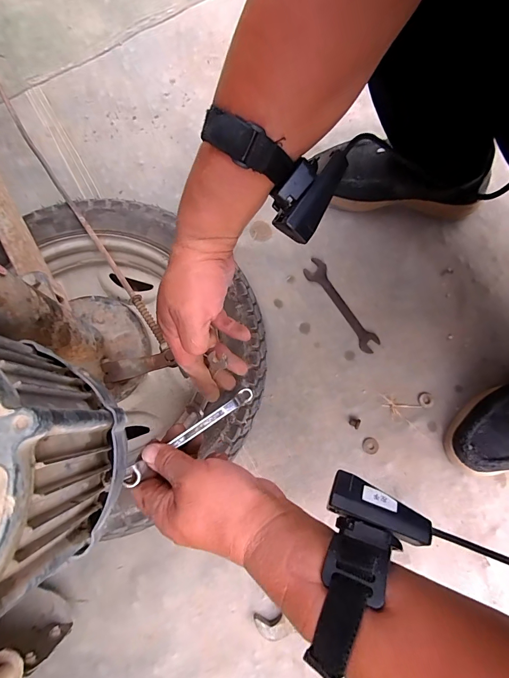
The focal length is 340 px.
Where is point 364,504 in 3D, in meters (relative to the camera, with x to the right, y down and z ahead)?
(0.079, 0.119, 0.246)

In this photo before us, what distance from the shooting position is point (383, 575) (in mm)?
200

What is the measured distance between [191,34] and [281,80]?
22.17 inches

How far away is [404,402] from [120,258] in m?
0.459

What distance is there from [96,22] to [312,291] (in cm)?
63.8

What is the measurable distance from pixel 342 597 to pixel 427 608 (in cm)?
4.5

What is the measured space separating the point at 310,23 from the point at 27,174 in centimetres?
56.9

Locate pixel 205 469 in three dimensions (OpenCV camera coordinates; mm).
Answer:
(-37, 98, 257)

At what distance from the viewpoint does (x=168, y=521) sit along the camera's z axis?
0.251 m

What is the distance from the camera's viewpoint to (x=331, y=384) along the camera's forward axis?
49.8 cm

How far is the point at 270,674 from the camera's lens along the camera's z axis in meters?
0.435

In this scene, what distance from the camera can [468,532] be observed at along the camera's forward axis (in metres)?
0.463

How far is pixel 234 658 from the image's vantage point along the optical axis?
0.441 metres

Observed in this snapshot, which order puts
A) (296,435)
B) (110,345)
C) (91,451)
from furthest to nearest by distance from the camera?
(296,435) → (110,345) → (91,451)

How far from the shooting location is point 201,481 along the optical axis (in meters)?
0.249

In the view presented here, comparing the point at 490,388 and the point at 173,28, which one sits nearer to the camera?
the point at 490,388

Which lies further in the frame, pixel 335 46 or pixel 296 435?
pixel 296 435

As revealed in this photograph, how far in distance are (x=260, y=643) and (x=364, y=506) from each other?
34.9 centimetres

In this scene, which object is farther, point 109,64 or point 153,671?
point 109,64

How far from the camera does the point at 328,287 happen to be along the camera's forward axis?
524 millimetres

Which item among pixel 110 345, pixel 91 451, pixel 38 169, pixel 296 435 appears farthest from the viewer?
pixel 38 169

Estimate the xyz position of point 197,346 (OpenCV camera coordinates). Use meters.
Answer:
(-0.048, 0.006, 0.286)

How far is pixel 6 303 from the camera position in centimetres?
23.1
